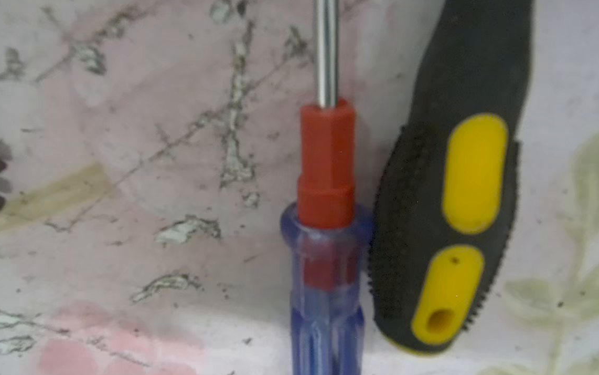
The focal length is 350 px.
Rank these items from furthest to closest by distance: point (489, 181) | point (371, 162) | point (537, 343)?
point (537, 343)
point (371, 162)
point (489, 181)

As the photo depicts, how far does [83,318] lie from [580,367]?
152 mm

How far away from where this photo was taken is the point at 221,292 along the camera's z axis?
10.0 cm

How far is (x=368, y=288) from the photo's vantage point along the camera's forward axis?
0.099m

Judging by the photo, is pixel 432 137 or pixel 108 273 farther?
pixel 108 273

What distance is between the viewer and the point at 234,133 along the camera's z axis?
8.3 centimetres

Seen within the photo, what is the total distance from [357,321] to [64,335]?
3.57 inches

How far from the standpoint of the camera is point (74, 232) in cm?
9.2

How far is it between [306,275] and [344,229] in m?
0.014

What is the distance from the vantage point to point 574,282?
101 millimetres

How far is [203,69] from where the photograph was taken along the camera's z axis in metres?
0.078

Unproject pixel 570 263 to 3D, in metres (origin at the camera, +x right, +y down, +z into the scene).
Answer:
(0.071, 0.019, 0.098)

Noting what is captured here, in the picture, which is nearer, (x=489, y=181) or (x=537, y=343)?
(x=489, y=181)

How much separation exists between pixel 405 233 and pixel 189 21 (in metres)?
0.061

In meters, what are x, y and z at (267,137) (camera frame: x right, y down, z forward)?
(-0.008, -0.011, 0.084)

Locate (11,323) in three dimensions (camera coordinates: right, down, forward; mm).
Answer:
(-90, 40, 102)

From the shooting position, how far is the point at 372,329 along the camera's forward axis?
106mm

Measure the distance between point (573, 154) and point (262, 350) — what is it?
0.312 ft

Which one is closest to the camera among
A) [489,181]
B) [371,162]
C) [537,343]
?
[489,181]

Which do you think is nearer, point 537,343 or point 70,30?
point 70,30

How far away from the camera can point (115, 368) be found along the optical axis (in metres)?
0.109

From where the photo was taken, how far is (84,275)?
97 millimetres

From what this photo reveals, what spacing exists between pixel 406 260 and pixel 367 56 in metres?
0.041
